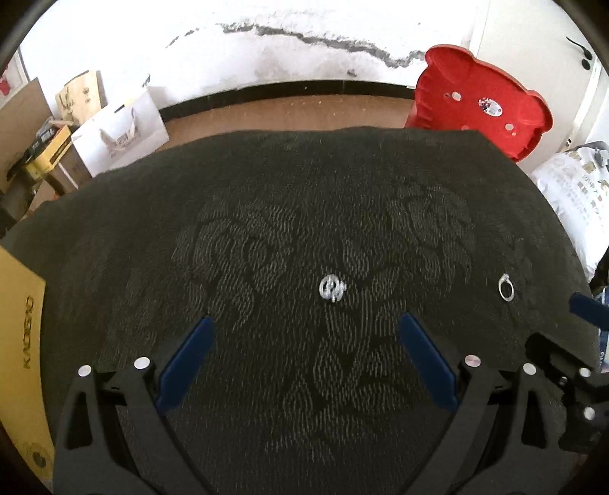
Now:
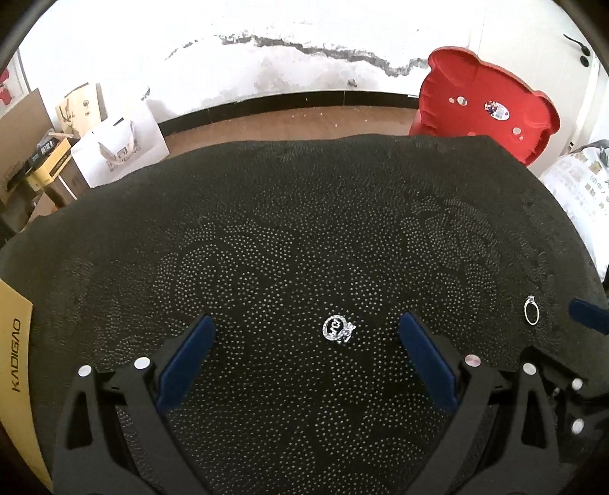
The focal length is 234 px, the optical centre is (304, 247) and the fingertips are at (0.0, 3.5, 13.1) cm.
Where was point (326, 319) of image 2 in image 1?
[322, 278]
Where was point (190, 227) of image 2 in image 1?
[204, 205]
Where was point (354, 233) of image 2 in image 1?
[347, 212]
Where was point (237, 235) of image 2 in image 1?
[247, 212]
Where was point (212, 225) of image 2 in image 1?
[224, 203]
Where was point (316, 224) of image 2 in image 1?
[314, 203]
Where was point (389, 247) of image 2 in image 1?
[375, 224]
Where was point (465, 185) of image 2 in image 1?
[449, 175]
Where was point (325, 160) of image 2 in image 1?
[323, 149]
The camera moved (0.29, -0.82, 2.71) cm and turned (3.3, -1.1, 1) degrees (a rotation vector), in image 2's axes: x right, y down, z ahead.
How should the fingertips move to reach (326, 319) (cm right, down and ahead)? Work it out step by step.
Same point in image 1: (322, 278)
Lens distortion: too large to triangulate
Depth: about 11.6 cm
Right of the camera = (x - centre x) * depth / focal length = (326 - 304) * 11.6 / 234 = 1.1 cm
Down from the camera = (y - centre y) * depth / focal length = (319 - 247) * 11.6 / 234 = 3.6 cm
From the fingertips = (right, down, depth) - fingertips = (1.1, 3.6, 11.6) - (0.0, 3.5, 13.1) = (1.1, 0.1, -1.5) cm
Between the fingers? yes
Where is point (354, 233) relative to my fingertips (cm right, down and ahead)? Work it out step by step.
Same point in image 1: (347, 212)
Lens distortion: small
Corrected for the turn = (347, 212) rotated by (-3.3, 1.1, -1) degrees = (351, 225)
Shift in y = 225 - 233 = -8 px, too small to triangulate
Depth: about 14.6 cm
Right of the camera = (x - centre x) * depth / focal length = (354 - 304) * 14.6 / 234 = 3.1 cm
Down from the camera = (y - centre y) * depth / focal length = (233 - 247) * 14.6 / 234 = -0.9 cm
From the fingertips = (right, down, depth) - fingertips = (3.1, -0.9, 14.6) - (0.0, 3.5, 13.1) = (3.1, -4.4, 1.5) cm
Between the fingers? no
